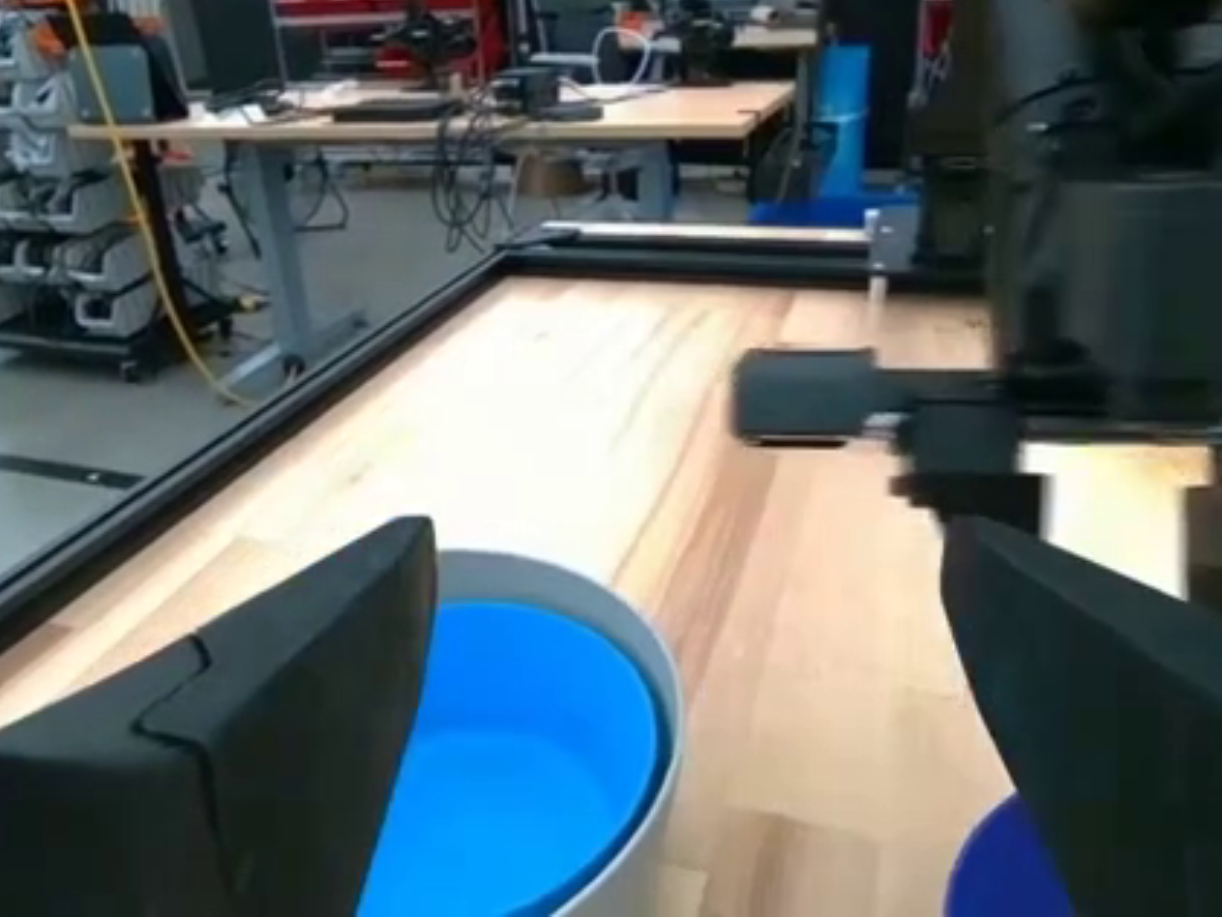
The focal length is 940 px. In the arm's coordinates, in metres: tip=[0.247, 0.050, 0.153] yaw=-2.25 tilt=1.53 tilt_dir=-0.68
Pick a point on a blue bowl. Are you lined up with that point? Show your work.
Blue bowl: pixel (529, 770)
Going straight down, the gripper lands: below the image
Gap right in the image ~ -0.040 m
Gap up in the image ~ 0.134 m
Image right, in the arm's axes = (cos(yaw), sin(yaw)) = (cos(-2.25), sin(-2.25)) = (-0.628, -0.778)
Image up, in the arm's axes = (-sin(yaw), cos(yaw)) = (0.778, -0.628)
Move = gap right * image right + gap up * image up = -0.040 * (-0.628, -0.778) + 0.134 * (0.778, -0.628) = (0.129, -0.053) m
New position = tip + move = (0.247, 0.050) + (0.129, -0.053) = (0.376, -0.003) m
Length of the move = sqrt(0.129**2 + (-0.053)**2) = 0.139 m
Lined up (within 0.02 m)? 0.139 >= 0.02, so no
